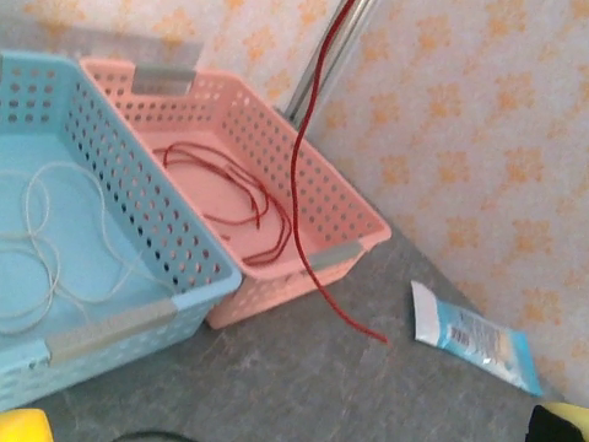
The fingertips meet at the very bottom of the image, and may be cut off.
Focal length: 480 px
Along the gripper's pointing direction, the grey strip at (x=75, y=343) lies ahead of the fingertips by 13.7 centimetres.
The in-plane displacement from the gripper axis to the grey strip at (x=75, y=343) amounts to 11.4 centimetres left and 8.3 centimetres down.
